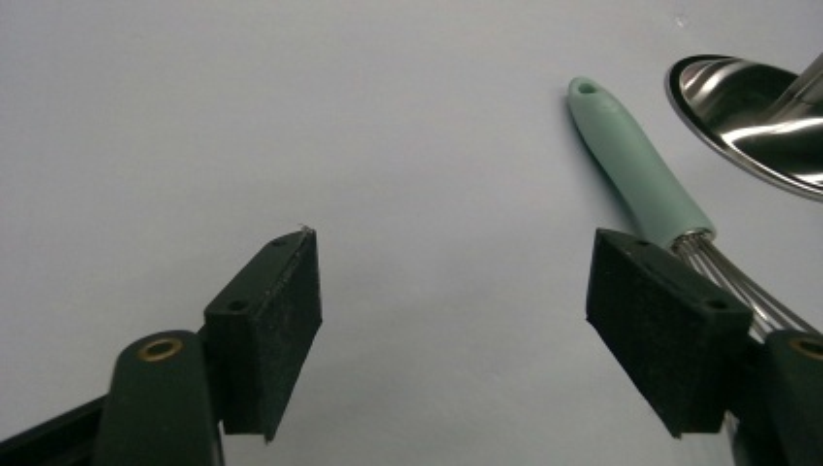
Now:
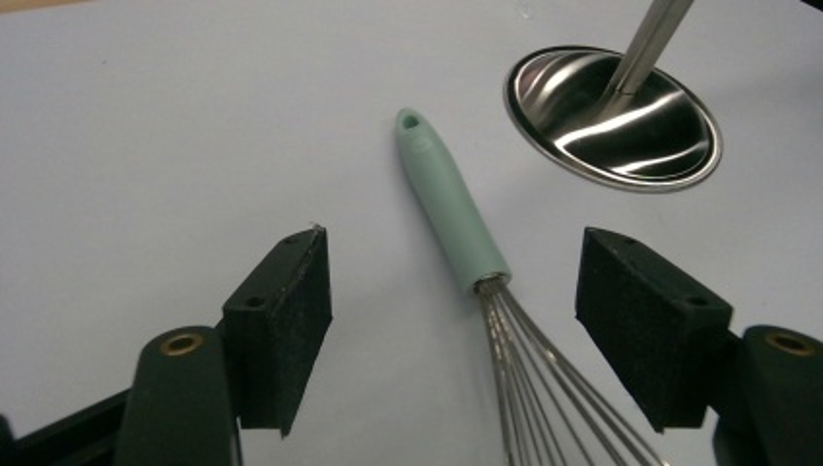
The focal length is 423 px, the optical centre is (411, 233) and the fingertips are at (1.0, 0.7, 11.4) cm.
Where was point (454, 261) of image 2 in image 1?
[641, 215]
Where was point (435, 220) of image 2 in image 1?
[621, 176]
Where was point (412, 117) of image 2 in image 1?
[588, 84]
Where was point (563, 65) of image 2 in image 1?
[728, 67]
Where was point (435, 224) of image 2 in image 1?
[620, 180]
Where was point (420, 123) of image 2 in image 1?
[598, 90]
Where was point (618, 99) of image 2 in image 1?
[795, 106]
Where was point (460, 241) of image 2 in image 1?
[655, 196]
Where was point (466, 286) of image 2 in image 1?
[664, 241]
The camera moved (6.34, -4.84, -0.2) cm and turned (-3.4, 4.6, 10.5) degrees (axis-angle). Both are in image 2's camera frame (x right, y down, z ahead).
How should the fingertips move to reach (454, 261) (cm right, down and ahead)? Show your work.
Match in image 1: (641, 215)
Lens distortion: small
With the camera's turn undone = (641, 215) rotated by (3.4, -4.6, -10.5) degrees = (591, 154)
Disparity in x = 591 − 454 = 137 px
Pixels from centre = 591 − 411 = 180 px
Depth = (focal length × move right − pixels from centre × move ahead) / disparity = (423 × 6.34 − 180 × (-0.2)) / 137 = (2681.82 − (-36)) / 137 = 2717.82 / 137 = 19.8 cm
Right of the camera = (x − centre x) × depth / focal length = (454 − 411) × 19.8 / 423 = 2.0 cm
Down from the camera = (y − centre y) × depth / focal length = (261 − 233) × 19.8 / 423 = 1.3 cm
Offset = (right, down, depth) − fingertips = (2.0, 1.3, 19.8) − (1.0, 0.7, 11.4) = (1.0, 0.6, 8.4) cm
If I closed now, would that point be between the fingertips? no
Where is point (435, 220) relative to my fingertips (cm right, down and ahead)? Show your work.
Match in image 1: (621, 176)
Lens distortion: small
With the camera's turn undone = (621, 176) rotated by (3.4, -4.6, -10.5) degrees = (567, 119)
Disparity in x = 567 − 435 = 132 px
Pixels from centre = 567 − 411 = 156 px
Depth = (focal length × move right − pixels from centre × move ahead) / disparity = (423 × 6.34 − 156 × (-0.2)) / 132 = (2681.82 − (-31.2)) / 132 = 2713.02 / 132 = 20.6 cm
Right of the camera = (x − centre x) × depth / focal length = (435 − 411) × 20.6 / 423 = 1.2 cm
Down from the camera = (y − centre y) × depth / focal length = (220 − 233) × 20.6 / 423 = -0.6 cm
Offset = (right, down, depth) − fingertips = (1.2, -0.6, 20.6) − (1.0, 0.7, 11.4) = (0.2, -1.3, 9.2) cm
If I closed now, would that point be between the fingertips? no
